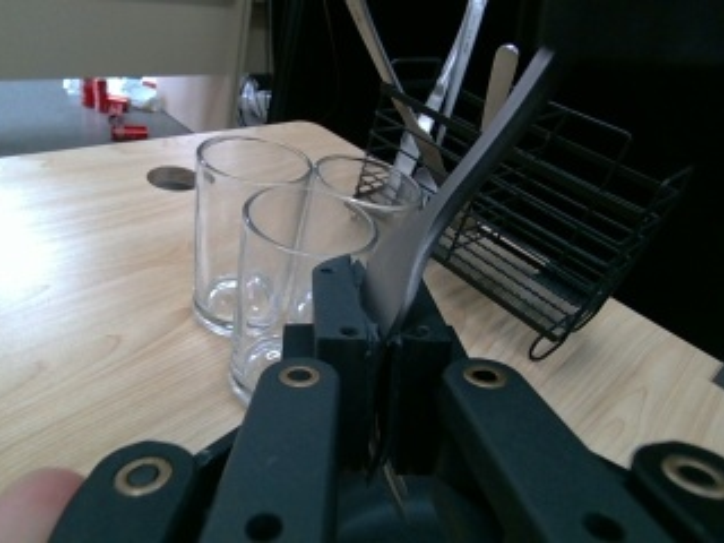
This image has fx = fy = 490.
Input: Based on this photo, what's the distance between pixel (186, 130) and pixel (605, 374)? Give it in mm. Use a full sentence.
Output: The straight-line distance between pixel (186, 130) and pixel (605, 374) is 2135 millimetres.
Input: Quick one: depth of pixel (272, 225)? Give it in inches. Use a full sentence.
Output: Pixel (272, 225) appears at a camera distance of 9.9 inches.
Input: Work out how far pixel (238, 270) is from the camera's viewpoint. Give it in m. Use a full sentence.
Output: The camera sees pixel (238, 270) at a depth of 0.226 metres.
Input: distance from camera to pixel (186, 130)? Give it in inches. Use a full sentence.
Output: Along the camera's viewing axis, pixel (186, 130) is 84.3 inches out.
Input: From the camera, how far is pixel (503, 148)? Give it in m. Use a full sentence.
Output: The estimated depth of pixel (503, 148) from the camera is 0.071 metres.
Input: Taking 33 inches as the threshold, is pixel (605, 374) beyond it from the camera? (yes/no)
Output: no
